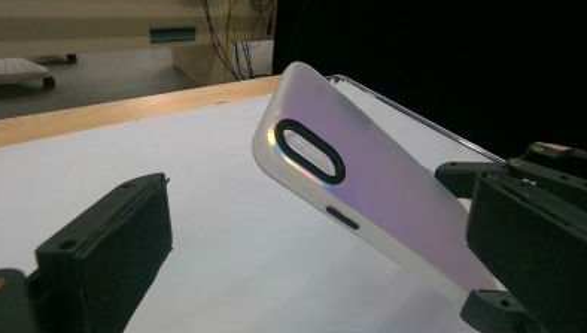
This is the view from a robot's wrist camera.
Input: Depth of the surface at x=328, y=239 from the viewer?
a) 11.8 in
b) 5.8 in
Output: a
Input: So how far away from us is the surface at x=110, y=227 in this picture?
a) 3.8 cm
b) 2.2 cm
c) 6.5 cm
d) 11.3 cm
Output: c
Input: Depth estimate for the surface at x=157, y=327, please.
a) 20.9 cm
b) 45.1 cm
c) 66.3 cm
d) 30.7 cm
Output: a
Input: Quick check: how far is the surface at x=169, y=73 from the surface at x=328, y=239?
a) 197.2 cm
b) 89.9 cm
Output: a
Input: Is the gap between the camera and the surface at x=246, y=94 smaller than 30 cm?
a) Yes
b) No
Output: b
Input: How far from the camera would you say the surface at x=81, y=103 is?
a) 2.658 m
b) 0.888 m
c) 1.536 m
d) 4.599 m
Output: c
